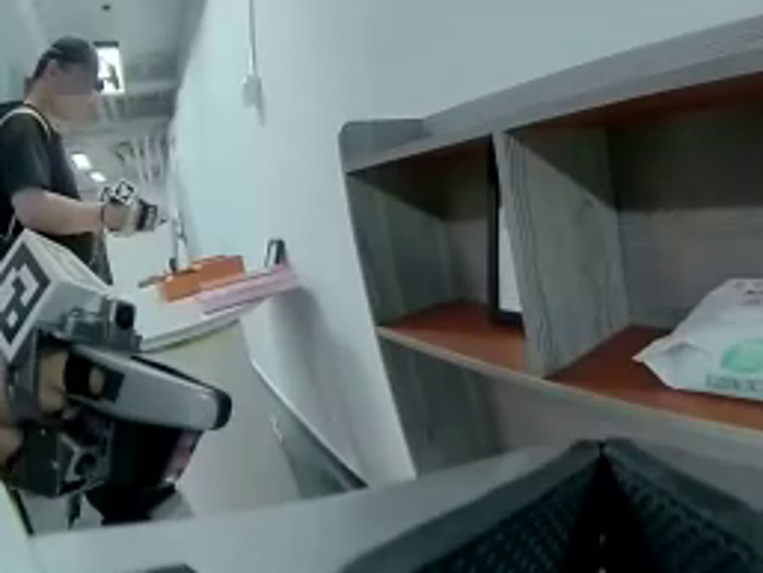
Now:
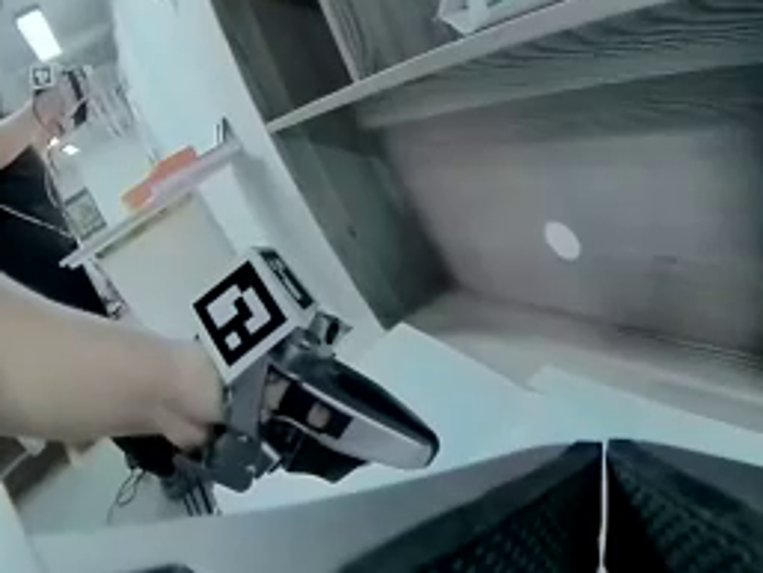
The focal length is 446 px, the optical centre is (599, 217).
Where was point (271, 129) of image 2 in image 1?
[380, 334]
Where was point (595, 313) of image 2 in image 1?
hidden
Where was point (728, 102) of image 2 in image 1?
out of view
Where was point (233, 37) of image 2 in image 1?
[363, 236]
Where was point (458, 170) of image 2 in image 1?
[559, 412]
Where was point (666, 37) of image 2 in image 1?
out of view
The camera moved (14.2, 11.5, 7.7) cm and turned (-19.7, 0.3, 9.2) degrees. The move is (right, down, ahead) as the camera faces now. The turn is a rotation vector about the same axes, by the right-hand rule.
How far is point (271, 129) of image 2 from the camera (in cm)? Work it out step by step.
Same point in image 1: (380, 334)
Lens distortion: too large to triangulate
Depth ≈ 48.4 cm
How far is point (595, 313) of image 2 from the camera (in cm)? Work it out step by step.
Same point in image 1: hidden, so can't triangulate
Depth ≈ 52.9 cm
